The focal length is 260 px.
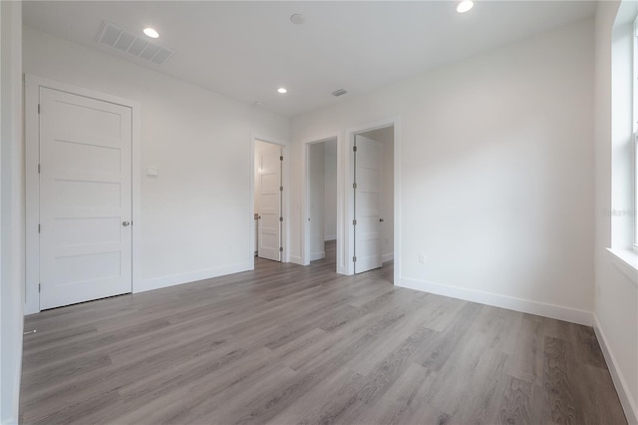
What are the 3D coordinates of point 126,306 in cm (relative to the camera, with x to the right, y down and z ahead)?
(-220, 107, 301)

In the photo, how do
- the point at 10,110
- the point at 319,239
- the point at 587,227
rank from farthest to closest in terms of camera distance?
the point at 319,239 > the point at 587,227 > the point at 10,110

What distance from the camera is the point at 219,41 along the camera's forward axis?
114 inches

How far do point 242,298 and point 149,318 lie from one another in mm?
983

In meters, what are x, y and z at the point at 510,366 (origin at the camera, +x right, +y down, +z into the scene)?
(1.37, 1.10, 1.89)

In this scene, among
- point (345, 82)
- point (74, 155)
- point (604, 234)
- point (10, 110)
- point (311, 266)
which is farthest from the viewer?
point (311, 266)

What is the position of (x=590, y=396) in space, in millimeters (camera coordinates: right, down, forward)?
(1637, 1108, 1591)

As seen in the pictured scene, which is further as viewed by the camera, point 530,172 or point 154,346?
point 530,172

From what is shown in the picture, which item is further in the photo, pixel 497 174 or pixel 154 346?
pixel 497 174

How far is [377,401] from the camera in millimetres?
1544

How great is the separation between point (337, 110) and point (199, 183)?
102 inches

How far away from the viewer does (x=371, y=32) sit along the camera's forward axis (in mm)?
2752

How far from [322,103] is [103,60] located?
304cm

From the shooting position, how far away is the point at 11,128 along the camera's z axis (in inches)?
49.4

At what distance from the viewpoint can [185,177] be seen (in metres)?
3.93

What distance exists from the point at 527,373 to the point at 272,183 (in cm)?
490

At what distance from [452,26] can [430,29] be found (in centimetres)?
21

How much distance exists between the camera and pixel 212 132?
4.23 meters

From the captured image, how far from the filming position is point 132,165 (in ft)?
11.2

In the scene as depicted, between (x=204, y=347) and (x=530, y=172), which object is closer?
(x=204, y=347)

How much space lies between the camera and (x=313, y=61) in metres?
3.31

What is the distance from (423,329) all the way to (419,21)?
2.96 metres

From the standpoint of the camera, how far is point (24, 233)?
2691 mm
